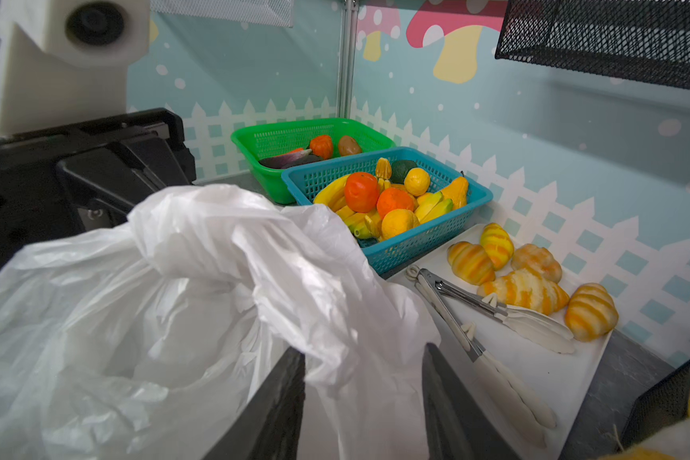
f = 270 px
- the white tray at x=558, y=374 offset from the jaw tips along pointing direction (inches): 6
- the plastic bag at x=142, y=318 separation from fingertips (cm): 9
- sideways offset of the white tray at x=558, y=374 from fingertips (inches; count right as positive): 10
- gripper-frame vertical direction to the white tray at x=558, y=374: down
